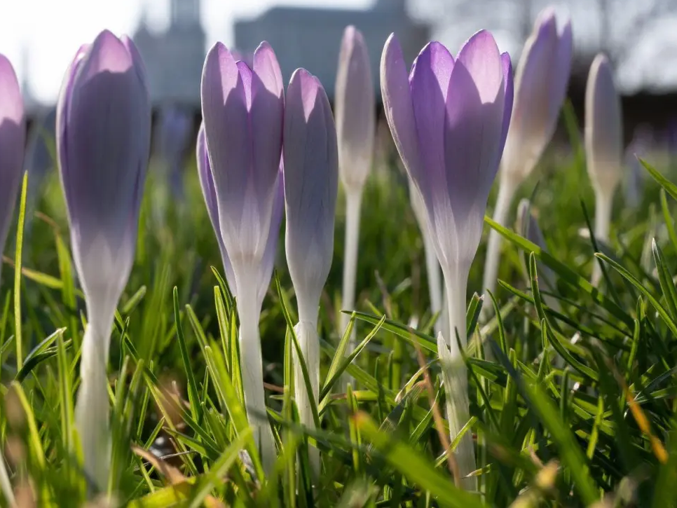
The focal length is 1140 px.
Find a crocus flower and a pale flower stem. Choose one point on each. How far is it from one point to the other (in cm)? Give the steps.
Crocus flower: at (103, 207), depth: about 19.0 cm
Pale flower stem: at (459, 377), depth: about 20.7 cm
Offset in the image plane: about 6.9 cm
Depth offset = 20.7 - 19.0 = 1.7 cm
Distance = sqrt(offset in the image plane^2 + depth offset^2) = sqrt(6.9^2 + 1.7^2) = 7.1 cm
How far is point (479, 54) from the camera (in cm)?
20.6
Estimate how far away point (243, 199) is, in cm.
21.1
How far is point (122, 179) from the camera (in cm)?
18.8
